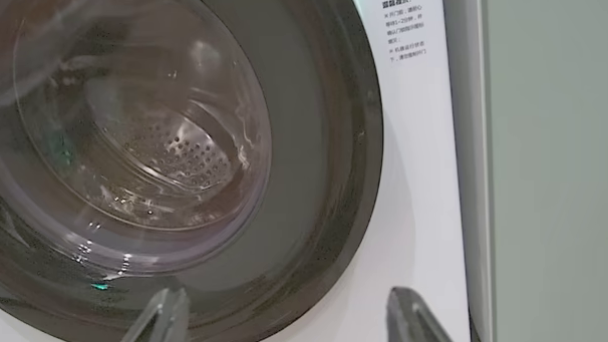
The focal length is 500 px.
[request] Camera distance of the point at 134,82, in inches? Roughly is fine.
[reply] The camera sees the point at 134,82 at a depth of 19 inches.
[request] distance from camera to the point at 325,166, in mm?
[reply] In camera coordinates, the point at 325,166 has a depth of 448 millimeters.
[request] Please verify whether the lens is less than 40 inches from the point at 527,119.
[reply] Yes.
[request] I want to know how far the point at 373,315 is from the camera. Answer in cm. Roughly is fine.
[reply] The point at 373,315 lies at roughly 55 centimeters from the camera.
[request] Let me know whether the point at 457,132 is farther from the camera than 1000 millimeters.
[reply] No.
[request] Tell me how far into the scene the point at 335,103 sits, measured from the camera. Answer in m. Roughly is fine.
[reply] From where the picture was taken, the point at 335,103 is about 0.42 meters away.
